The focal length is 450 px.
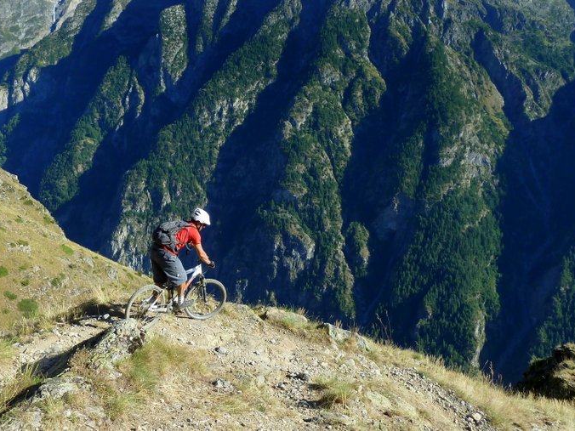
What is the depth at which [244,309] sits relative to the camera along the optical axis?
53.4ft

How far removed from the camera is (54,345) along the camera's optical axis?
1091cm

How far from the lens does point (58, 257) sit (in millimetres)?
76679

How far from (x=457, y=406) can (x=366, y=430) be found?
5.31 metres

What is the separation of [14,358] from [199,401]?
14.5ft

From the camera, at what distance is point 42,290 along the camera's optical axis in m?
67.4

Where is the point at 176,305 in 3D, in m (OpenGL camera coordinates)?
(-3.47, -2.81, -13.83)

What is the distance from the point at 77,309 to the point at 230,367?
5644 mm

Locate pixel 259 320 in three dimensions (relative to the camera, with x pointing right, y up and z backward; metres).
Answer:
(-1.01, -3.69, -15.70)

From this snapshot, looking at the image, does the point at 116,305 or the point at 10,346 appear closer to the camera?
the point at 10,346

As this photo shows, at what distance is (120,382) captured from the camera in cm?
874

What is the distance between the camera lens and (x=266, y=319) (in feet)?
53.6

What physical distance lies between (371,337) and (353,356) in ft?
21.5

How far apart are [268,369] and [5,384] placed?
6292mm

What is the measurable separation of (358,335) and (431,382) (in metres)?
2.97

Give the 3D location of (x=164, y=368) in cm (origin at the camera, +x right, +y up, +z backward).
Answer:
(-269, -335, -968)

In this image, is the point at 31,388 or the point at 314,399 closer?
the point at 31,388

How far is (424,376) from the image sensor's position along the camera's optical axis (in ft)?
50.6

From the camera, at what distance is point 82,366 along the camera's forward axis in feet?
28.1

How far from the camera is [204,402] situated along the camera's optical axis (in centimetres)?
934

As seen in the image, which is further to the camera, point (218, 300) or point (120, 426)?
point (218, 300)

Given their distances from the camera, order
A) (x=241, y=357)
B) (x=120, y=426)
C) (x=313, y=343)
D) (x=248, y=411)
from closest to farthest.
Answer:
(x=120, y=426), (x=248, y=411), (x=241, y=357), (x=313, y=343)

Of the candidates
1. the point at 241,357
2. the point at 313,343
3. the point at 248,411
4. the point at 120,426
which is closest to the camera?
the point at 120,426
